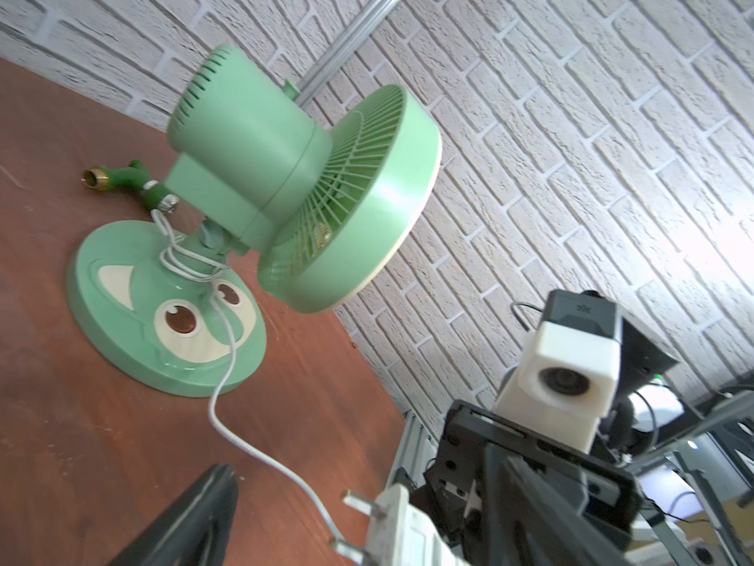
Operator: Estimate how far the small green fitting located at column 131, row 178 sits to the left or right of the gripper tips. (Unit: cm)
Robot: Around 28.8 centimetres to the left.
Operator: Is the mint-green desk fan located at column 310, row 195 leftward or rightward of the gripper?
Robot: Left.
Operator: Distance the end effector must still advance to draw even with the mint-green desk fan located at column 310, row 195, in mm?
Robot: Around 214 millimetres to go.
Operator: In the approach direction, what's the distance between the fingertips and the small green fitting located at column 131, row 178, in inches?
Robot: I'd say 13.3 inches.
